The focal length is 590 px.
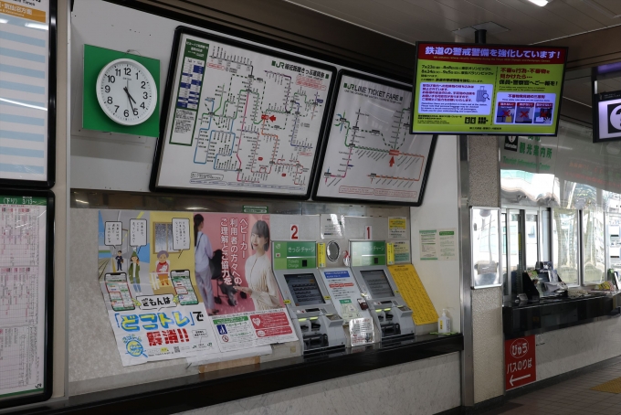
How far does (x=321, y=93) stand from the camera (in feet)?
15.1

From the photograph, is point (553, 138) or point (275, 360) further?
point (553, 138)

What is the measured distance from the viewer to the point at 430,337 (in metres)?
5.16

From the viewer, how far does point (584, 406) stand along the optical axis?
18.9 ft

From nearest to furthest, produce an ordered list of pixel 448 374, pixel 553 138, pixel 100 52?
pixel 100 52 < pixel 448 374 < pixel 553 138

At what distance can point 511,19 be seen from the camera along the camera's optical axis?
15.5 feet

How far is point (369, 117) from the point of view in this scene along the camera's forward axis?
504 cm

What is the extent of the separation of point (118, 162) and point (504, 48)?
2914 millimetres

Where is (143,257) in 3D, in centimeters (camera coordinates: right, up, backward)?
(-108, -32, -385)

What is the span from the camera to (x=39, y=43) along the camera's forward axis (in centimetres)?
296

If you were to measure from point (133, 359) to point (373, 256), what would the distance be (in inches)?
99.1

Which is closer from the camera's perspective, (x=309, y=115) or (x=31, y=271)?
(x=31, y=271)

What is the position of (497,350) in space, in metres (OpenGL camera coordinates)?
(1.80, -1.38, -5.71)

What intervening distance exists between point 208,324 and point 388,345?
1.60 metres

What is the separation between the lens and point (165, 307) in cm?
382

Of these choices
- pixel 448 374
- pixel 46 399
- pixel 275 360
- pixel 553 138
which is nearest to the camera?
pixel 46 399

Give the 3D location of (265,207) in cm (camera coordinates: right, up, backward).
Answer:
(-35, 0, -462)

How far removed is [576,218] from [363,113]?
4.26 metres

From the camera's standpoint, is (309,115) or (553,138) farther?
(553,138)

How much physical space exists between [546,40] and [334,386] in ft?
11.5

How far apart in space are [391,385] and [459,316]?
1081 millimetres

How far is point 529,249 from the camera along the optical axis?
23.2 feet

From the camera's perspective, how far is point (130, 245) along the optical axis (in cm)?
378
